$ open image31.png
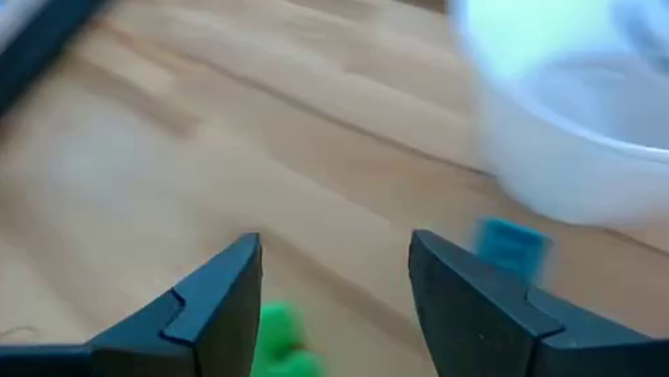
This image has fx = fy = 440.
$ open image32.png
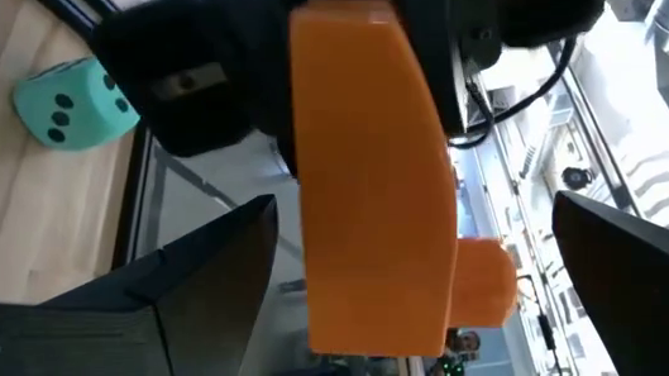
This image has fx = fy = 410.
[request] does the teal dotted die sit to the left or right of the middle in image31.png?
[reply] right
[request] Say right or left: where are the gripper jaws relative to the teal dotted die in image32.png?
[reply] right
